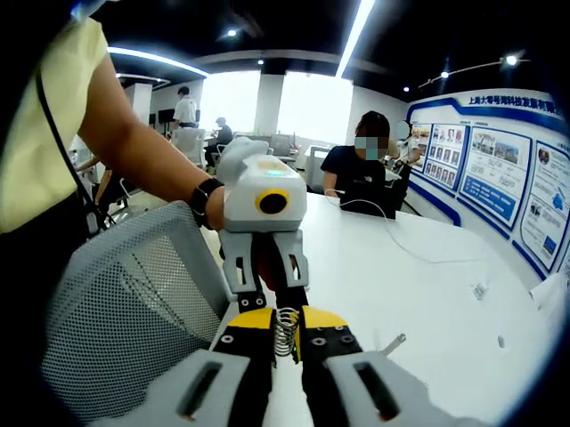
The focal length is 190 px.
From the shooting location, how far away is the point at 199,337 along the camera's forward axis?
211mm

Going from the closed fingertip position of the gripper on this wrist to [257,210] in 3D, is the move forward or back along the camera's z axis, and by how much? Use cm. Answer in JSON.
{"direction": "forward", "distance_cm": 3.1}

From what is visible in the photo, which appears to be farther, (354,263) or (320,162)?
(320,162)

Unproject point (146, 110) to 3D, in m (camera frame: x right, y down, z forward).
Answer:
(-4.114, -3.199, 3.597)

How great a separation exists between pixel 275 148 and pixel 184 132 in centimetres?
249.4

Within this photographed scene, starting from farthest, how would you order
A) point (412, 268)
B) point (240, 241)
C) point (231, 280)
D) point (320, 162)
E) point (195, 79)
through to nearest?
point (195, 79), point (320, 162), point (412, 268), point (240, 241), point (231, 280)

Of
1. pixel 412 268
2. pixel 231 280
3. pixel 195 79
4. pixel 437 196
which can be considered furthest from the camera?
pixel 195 79

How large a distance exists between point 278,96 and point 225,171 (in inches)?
190.36

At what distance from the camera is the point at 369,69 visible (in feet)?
9.552

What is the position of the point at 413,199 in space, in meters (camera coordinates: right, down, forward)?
(2.631, -0.431, 3.278)

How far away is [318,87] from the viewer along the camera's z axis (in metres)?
3.711

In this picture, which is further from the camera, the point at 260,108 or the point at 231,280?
the point at 260,108

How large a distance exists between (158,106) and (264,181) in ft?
21.858

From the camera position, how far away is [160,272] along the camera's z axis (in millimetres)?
184

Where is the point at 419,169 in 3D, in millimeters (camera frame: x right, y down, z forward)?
(2720, -1055, 3100)

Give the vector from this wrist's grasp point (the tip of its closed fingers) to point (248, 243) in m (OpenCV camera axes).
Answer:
(-0.041, -0.040, 0.048)

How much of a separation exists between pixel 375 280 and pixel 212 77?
5.744 meters

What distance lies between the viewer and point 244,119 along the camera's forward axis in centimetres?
423.5

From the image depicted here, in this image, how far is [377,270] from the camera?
363 millimetres

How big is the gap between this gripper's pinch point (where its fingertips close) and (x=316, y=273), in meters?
0.225

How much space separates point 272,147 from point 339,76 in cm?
245.0

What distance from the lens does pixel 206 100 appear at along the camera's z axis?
4032 millimetres

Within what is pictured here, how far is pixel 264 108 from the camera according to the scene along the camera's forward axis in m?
4.094

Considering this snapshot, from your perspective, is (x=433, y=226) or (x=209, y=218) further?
(x=433, y=226)

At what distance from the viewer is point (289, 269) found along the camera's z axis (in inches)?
6.60

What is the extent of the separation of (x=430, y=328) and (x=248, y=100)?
16.860ft

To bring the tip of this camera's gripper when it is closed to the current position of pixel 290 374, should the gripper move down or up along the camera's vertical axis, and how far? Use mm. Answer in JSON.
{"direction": "down", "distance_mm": 121}
